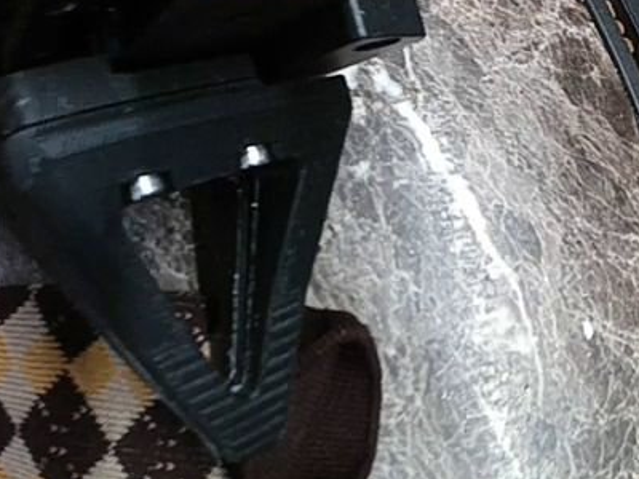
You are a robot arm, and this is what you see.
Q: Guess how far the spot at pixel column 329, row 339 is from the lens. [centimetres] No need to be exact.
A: 12 cm
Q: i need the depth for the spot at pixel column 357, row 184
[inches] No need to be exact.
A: 6 in
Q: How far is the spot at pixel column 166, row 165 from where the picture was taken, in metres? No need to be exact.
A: 0.08 m
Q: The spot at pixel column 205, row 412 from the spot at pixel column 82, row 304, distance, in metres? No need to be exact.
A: 0.03 m
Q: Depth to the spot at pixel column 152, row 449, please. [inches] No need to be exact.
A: 5 in
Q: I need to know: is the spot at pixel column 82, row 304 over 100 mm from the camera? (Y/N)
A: N
